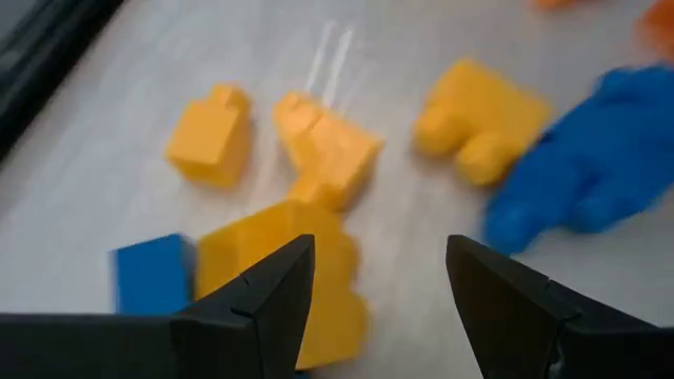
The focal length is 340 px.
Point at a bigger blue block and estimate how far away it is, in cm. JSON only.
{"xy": [590, 174], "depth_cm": 18.8}
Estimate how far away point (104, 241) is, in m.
0.194
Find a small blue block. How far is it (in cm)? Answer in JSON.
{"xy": [153, 275], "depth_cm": 15.7}
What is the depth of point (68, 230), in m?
0.196
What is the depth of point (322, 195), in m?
0.179
